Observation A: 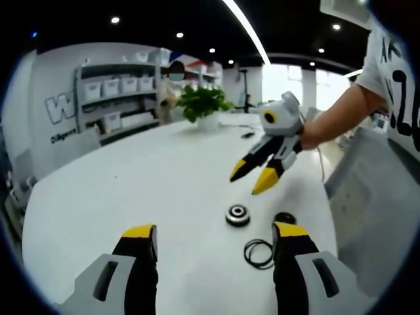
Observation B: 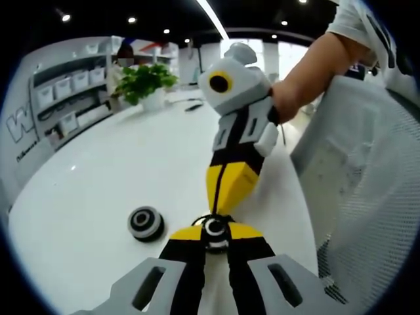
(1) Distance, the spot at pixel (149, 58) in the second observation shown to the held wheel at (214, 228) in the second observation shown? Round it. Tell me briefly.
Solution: Roughly 152 in.
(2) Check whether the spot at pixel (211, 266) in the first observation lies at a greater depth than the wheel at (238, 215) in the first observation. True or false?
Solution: false
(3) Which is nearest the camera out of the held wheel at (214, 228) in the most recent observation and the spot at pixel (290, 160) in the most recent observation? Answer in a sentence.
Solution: The held wheel at (214, 228) in the most recent observation is closest.
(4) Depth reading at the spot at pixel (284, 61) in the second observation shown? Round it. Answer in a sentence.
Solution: Its depth is about 139 in.
